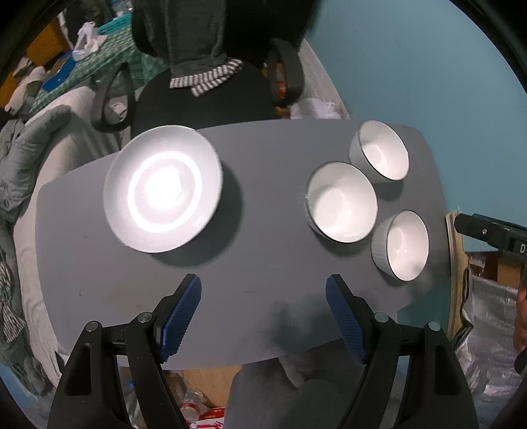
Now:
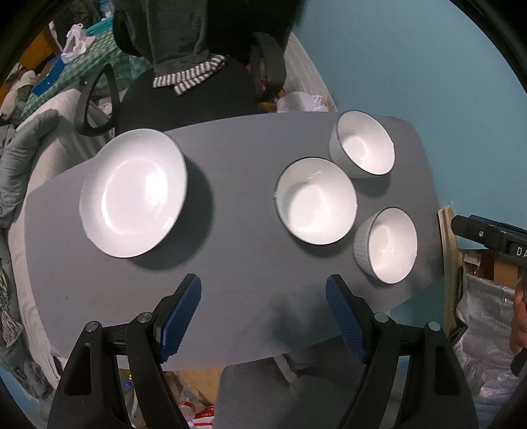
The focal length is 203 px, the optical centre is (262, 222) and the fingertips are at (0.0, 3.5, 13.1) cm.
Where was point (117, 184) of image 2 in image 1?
[145, 179]
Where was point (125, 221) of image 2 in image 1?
[153, 216]
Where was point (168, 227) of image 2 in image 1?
[201, 224]
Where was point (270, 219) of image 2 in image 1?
[297, 219]
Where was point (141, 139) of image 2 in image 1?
[171, 135]
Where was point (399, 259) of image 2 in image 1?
[411, 259]
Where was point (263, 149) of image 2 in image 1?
[290, 153]
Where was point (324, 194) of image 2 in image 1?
[346, 197]
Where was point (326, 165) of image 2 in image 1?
[351, 169]
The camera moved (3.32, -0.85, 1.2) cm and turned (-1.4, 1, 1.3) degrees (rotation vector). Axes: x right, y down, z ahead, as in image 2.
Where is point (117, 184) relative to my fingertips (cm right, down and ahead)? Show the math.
Same point in image 1: (145, 179)
Lens distortion: too large to triangulate
Estimated depth ≈ 24.2 cm
Right of the camera ≈ -21.7 cm
Down from the camera ≈ -5.6 cm
Offset = (right, down, depth) - fingertips = (-21.7, -5.6, 24.2) - (0.0, 3.5, 13.1) = (-21.7, -9.1, 11.1) cm
Between the fingers? no
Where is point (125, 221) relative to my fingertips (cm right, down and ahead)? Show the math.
Same point in image 1: (153, 216)
Lens distortion: too large to triangulate
Estimated depth ≈ 24.3 cm
Right of the camera ≈ -19.8 cm
Down from the camera ≈ -0.2 cm
Offset = (right, down, depth) - fingertips = (-19.8, -0.2, 24.3) - (0.0, 3.5, 13.1) = (-19.8, -3.7, 11.2) cm
Between the fingers? no
